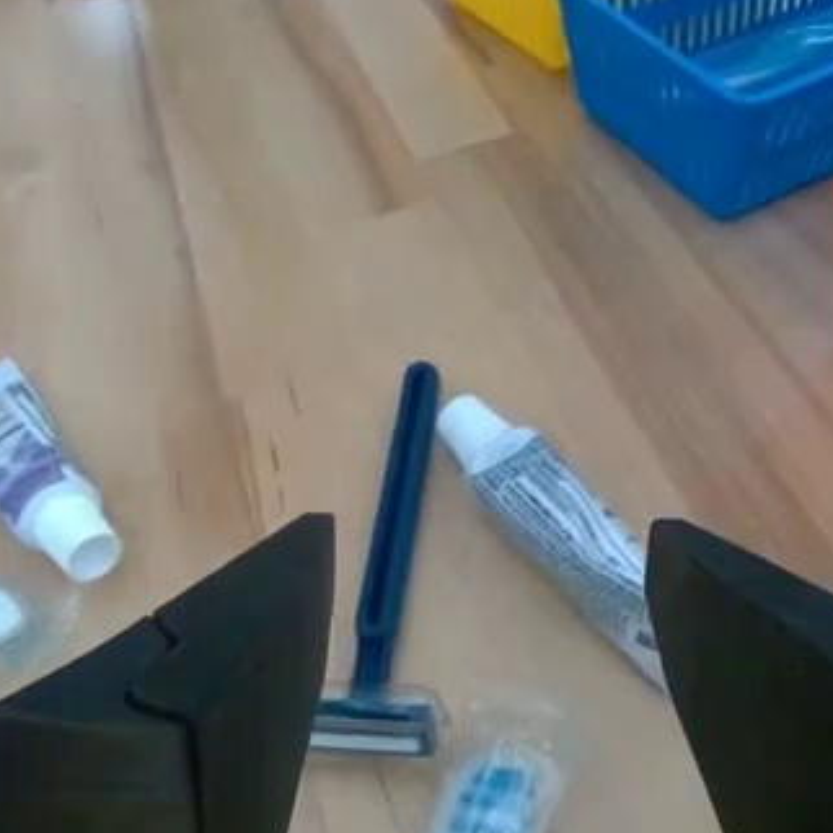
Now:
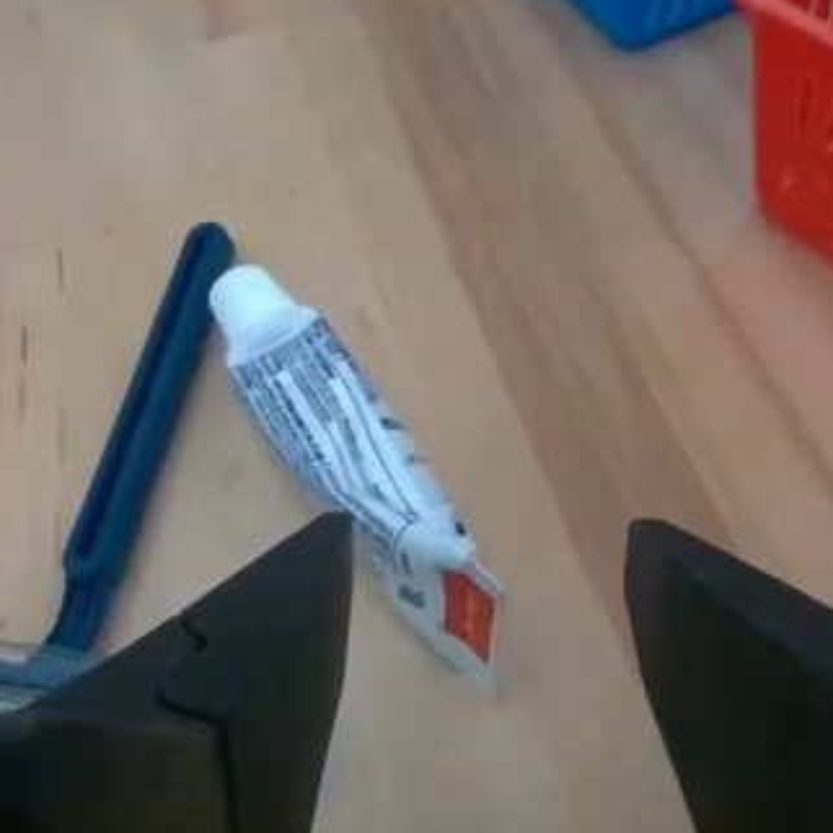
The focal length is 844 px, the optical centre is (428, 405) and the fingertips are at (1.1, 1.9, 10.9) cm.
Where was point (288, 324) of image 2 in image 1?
[514, 440]
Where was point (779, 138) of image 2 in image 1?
out of view
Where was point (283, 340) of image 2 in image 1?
[513, 452]
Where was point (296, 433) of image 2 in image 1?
[546, 521]
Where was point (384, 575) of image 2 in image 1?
[626, 624]
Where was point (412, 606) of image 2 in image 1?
[644, 648]
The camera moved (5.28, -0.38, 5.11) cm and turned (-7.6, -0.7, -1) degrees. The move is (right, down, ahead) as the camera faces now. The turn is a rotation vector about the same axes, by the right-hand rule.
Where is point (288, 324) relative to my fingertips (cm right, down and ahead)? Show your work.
Match in image 1: (514, 440)
Lens distortion: small
With the camera's turn undone = (514, 440) rotated by (7.6, 0.7, 1) degrees = (525, 329)
Disparity in x = 525 - 288 = 237 px
Pixels from centre = 525 - 428 = 97 px
Depth = (focal length * move right - pixels from centre * move ahead) / disparity = (844 * 5.28 - 97 * 5.11) / 237 = (4456.32 - 495.67) / 237 = 3960.65 / 237 = 16.7 cm
Right of the camera = (x - centre x) * depth / focal length = (288 - 428) * 16.7 / 844 = -2.8 cm
Down from the camera = (y - centre y) * depth / focal length = (324 - 405) * 16.7 / 844 = -1.6 cm
From the fingertips = (right, down, depth) - fingertips = (-2.8, -1.6, 16.7) - (1.1, 1.9, 10.9) = (-3.9, -3.5, 5.8) cm
Between the fingers? no
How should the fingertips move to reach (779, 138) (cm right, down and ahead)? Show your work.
Match in image 1: out of view, so can't triangulate
Depth: about 16.6 cm
Right of the camera = (x - centre x) * depth / focal length = (779 - 428) * 16.6 / 844 = 6.9 cm
Down from the camera = (y - centre y) * depth / focal length = (138 - 405) * 16.6 / 844 = -5.3 cm
From the fingertips = (right, down, depth) - fingertips = (6.9, -5.3, 16.6) - (1.1, 1.9, 10.9) = (5.8, -7.2, 5.7) cm
Between the fingers? no
